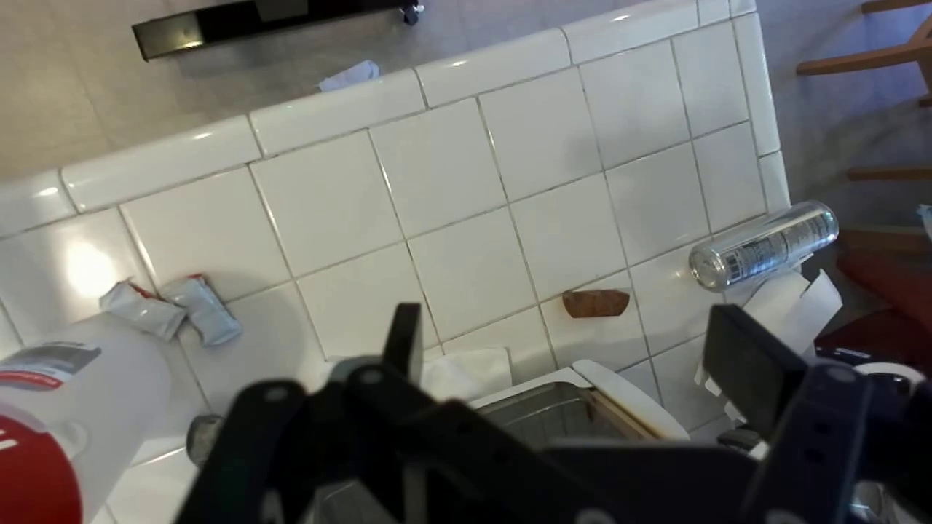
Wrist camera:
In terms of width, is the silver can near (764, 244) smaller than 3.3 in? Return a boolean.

true

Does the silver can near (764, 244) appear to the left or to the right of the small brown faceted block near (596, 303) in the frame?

right

